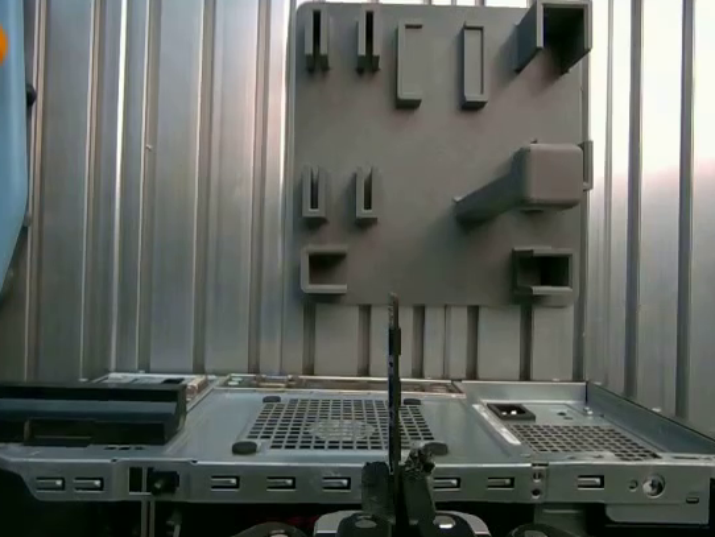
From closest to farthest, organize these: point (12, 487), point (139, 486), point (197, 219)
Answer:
point (139, 486), point (12, 487), point (197, 219)

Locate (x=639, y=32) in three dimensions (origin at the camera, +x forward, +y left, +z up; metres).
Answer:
(0.387, -0.211, 0.177)

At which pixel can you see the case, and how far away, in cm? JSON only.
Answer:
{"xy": [337, 426], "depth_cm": 25.9}

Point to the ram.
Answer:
(396,380)

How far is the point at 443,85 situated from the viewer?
375 millimetres

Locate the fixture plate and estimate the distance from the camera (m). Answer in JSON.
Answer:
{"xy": [442, 209], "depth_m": 0.375}

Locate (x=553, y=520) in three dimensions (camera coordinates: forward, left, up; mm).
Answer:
(225, -85, -109)

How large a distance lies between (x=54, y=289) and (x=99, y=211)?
6.4cm

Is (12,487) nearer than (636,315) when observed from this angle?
Yes

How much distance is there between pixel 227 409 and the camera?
0.28 metres

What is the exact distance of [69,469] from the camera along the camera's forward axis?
0.20m

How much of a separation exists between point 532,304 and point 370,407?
0.502 ft

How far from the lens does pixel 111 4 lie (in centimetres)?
37.5

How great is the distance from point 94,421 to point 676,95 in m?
0.43

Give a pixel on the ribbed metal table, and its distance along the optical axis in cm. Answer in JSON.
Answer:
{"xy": [203, 144], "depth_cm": 37.5}

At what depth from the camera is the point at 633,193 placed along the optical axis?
0.38 meters

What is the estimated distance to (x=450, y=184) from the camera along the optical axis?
14.76 inches

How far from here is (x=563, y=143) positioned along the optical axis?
1.241 ft

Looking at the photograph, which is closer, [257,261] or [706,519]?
[706,519]

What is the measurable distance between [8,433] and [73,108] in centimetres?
24.6

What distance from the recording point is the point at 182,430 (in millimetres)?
245
